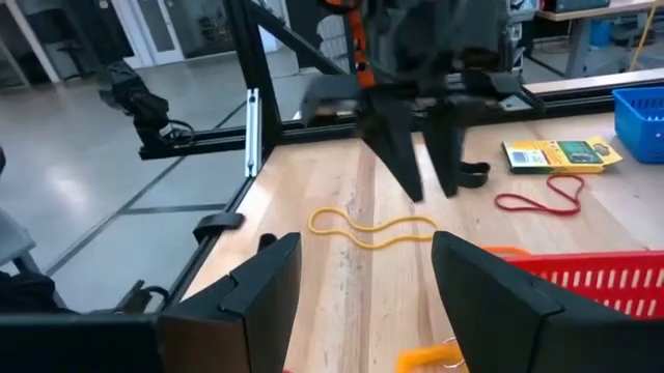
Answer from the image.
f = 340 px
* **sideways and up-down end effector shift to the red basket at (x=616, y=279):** right 0.178 meters; down 0.080 meters
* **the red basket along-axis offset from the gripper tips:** 0.091 meters
